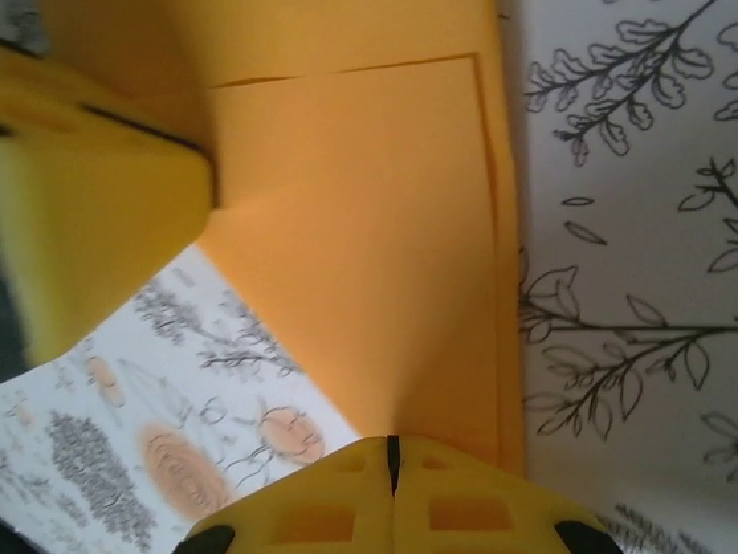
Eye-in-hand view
> The paper seen at (370, 253) closer than 1.9 in to the lens?
No
> Pixel (195, 359) closer than 3 in to the lens?
No
> Pixel (35, 100) closer than 1 in to the lens?
No
> The cloth seen at (661, 240) closer than 4.2 in to the lens?
Yes
> Pixel (227, 172) closer than 7 in to the lens?
Yes
> Pixel (157, 57) closer than 7 in to the lens?
Yes
> quick q: pixel (383, 41) under 1.7 in from the cam?
No
> does pixel (471, 443) sit closer to the lens than pixel (170, 293) does
Yes
